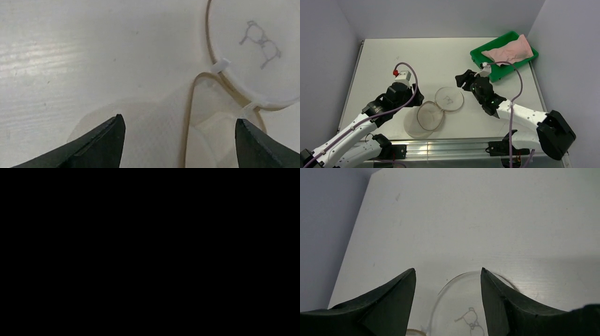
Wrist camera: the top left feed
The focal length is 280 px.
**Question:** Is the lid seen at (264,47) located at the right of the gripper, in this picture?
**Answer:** Yep.

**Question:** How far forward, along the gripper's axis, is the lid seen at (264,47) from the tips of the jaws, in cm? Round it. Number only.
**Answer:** 17

